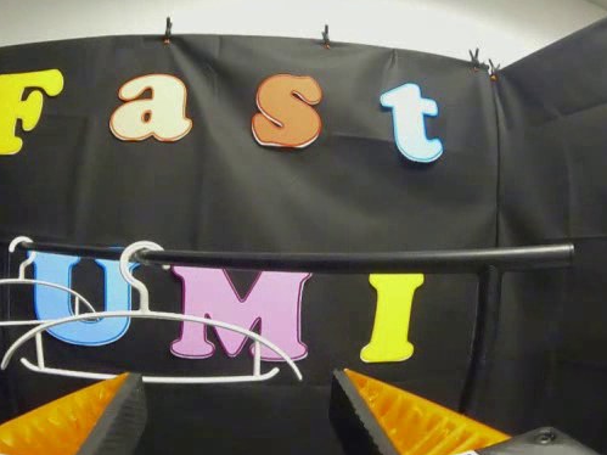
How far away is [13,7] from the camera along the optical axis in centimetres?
121.8

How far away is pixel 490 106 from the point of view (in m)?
1.28

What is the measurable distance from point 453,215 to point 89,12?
1.77m

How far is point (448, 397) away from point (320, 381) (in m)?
0.42

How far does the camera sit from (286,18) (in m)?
1.36

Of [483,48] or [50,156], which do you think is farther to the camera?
[483,48]

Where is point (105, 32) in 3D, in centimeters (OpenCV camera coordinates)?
(-73.9, -86.0, 118.9)

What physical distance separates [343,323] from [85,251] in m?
0.70

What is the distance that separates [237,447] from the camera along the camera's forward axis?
903 mm

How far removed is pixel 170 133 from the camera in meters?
0.99

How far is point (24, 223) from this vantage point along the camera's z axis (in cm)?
85.3

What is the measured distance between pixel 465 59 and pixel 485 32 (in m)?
0.66

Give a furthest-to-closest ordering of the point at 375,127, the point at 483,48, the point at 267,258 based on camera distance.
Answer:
the point at 483,48, the point at 375,127, the point at 267,258

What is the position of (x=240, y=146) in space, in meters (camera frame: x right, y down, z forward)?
(-0.167, -0.248, 1.024)

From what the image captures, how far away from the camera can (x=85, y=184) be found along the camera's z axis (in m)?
0.90

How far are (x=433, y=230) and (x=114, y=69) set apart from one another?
3.566ft

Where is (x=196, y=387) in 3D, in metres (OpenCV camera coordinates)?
(-0.255, 0.469, 0.896)

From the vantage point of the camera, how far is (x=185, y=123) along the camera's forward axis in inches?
39.54

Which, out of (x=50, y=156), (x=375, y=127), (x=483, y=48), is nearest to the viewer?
(x=50, y=156)

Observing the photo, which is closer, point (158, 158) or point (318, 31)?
point (158, 158)

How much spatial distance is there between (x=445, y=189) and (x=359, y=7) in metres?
1.16

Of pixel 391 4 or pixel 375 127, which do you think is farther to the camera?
pixel 391 4

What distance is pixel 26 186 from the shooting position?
867 millimetres
